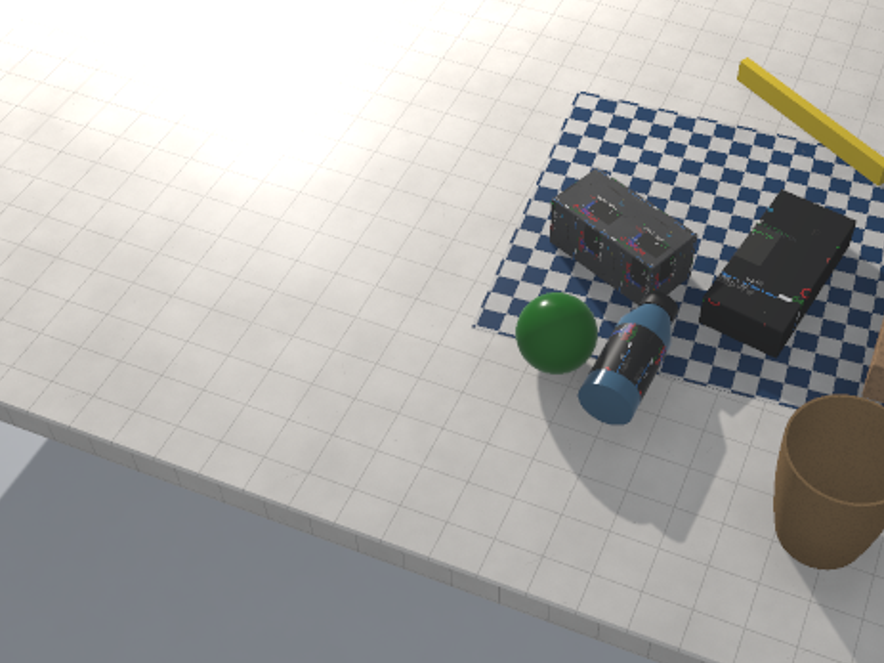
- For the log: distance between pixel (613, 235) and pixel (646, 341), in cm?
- Around 10.4 centimeters.
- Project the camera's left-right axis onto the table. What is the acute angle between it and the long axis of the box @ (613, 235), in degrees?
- Around 47 deg.
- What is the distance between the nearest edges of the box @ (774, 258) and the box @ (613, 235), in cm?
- Around 2.9 centimeters.
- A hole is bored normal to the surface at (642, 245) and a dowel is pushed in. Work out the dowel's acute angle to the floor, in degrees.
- Around 89 deg.
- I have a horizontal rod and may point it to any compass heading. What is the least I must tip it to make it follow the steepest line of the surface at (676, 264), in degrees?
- Around 89 deg.
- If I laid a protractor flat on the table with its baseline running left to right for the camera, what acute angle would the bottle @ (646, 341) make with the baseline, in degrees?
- Around 62 deg.
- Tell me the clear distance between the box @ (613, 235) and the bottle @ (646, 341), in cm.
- Around 0.7 centimeters.
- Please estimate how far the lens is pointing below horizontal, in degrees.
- Around 50 deg.
